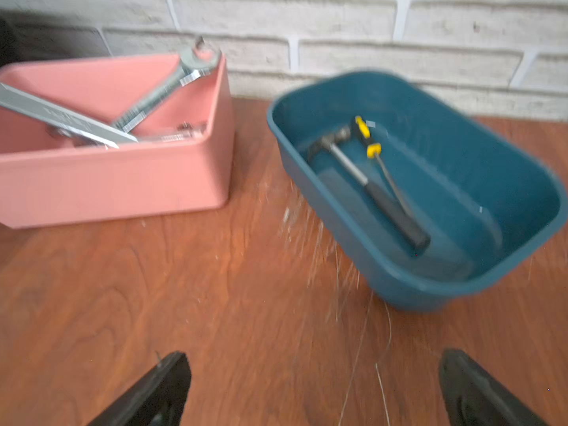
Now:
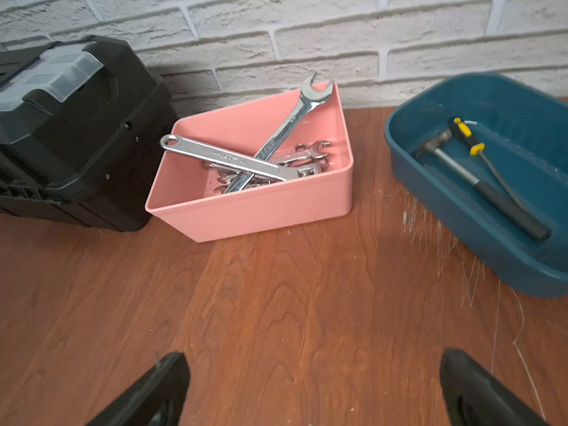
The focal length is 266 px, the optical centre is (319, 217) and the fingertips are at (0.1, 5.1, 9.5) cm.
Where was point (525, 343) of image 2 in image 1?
[387, 366]
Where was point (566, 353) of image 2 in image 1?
[429, 380]
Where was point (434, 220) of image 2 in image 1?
[317, 220]
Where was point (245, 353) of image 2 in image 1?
[21, 385]
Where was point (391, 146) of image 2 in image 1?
[272, 130]
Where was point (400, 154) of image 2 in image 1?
[280, 139]
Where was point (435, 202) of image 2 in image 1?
[312, 197]
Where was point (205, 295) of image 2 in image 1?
out of view
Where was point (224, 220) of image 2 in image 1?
[44, 196]
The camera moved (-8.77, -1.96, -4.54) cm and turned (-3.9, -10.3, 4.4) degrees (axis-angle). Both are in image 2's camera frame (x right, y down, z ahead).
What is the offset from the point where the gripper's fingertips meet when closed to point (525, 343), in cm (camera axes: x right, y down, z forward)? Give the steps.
In image 1: (387, 366)
Lens distortion: small
Without the rotation = (387, 366) rotated by (3.9, 10.3, -4.4) degrees = (449, 345)
Parallax in x = 449 - 525 = -76 px
Pixels from centre = 449 - 319 = 130 px
Depth = (focal length × move right - pixels from centre × move ahead) / parallax = (266 × (-8.77) - 130 × (-4.54)) / (-76) = (-2332.82 - (-590.2)) / (-76) = -1742.62 / (-76) = 22.9 cm
Right of the camera ≈ 17.8 cm
Down from the camera ≈ 10.1 cm
From the fingertips = (right, down, depth) - fingertips = (17.8, 10.1, 22.9) - (0.1, 5.1, 9.5) = (17.7, 5.0, 13.4) cm
Would the fingertips close on that exact spot? no
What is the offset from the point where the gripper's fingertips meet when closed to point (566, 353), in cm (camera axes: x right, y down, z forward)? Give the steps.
In image 1: (429, 380)
Lens distortion: small
Without the rotation = (429, 380) rotated by (3.9, 10.3, -4.4) degrees = (497, 360)
Parallax in x = 497 - 566 = -69 px
Pixels from centre = 497 - 319 = 178 px
Depth = (focal length × move right - pixels from centre × move ahead) / parallax = (266 × (-8.77) - 178 × (-4.54)) / (-69) = (-2332.82 - (-808.12)) / (-69) = -1524.7 / (-69) = 22.1 cm
Right of the camera ≈ 20.6 cm
Down from the camera ≈ 10.6 cm
From the fingertips = (right, down, depth) - fingertips = (20.6, 10.6, 22.1) - (0.1, 5.1, 9.5) = (20.5, 5.5, 12.6) cm
Would the fingertips close on that exact spot? no
